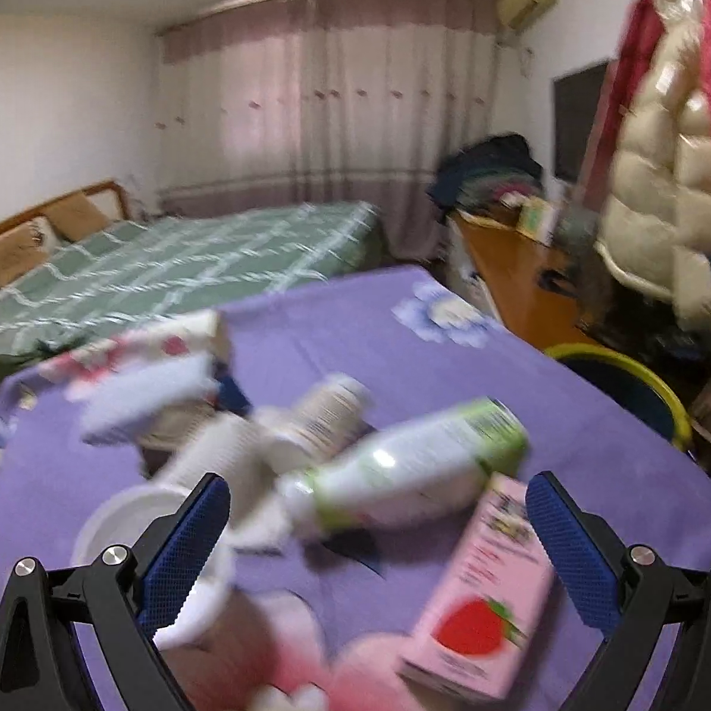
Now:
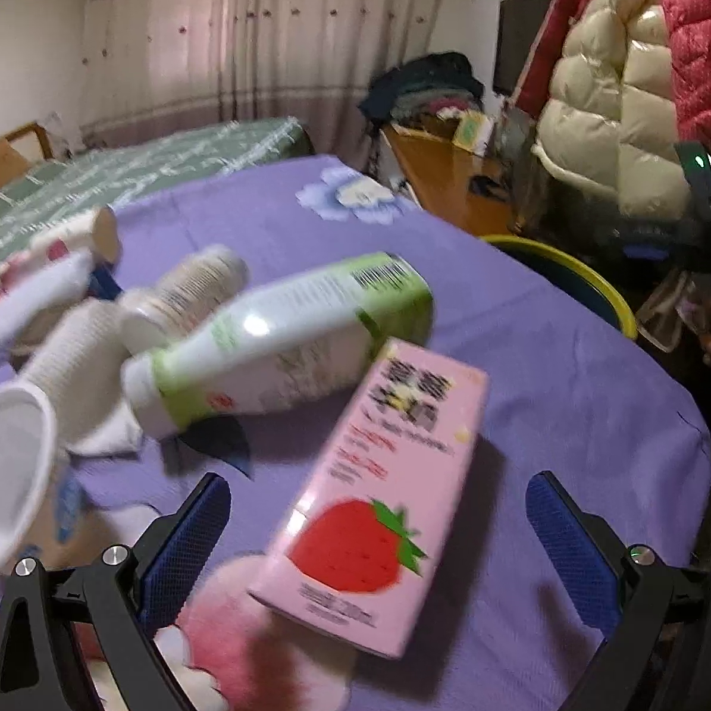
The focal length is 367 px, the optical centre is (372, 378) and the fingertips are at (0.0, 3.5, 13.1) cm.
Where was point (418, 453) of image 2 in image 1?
[519, 565]
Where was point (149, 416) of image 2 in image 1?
[304, 529]
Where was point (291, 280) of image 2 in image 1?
[421, 424]
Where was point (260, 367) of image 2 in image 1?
[403, 498]
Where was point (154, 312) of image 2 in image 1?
[301, 439]
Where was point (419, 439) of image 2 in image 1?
[520, 555]
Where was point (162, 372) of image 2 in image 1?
[321, 498]
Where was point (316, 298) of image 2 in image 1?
[444, 444]
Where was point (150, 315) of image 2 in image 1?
[298, 442]
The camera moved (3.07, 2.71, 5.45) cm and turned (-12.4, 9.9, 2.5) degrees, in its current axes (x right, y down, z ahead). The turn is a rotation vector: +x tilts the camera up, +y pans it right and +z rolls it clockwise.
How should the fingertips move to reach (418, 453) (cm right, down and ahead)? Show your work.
In image 1: (519, 565)
Lens distortion: too large to triangulate
Depth by eye: about 12.7 cm
Right of the camera = (x - centre x) * depth / focal length = (418 - 372) * 12.7 / 367 = 1.6 cm
Down from the camera = (y - centre y) * depth / focal length = (453 - 378) * 12.7 / 367 = 2.6 cm
From the fingertips = (right, down, depth) - fingertips = (1.6, 2.6, 12.7) - (0.0, 3.5, 13.1) = (1.6, -0.9, -0.4) cm
Between the fingers? yes
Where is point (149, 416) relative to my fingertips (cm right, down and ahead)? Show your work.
In image 1: (304, 529)
Lens distortion: too large to triangulate
Depth by eye: about 13.9 cm
Right of the camera: about -9.8 cm
Down from the camera: about 1.7 cm
From the fingertips = (right, down, depth) - fingertips = (-9.8, 1.7, 13.9) - (0.0, 3.5, 13.1) = (-9.8, -1.8, 0.8) cm
Between the fingers? no
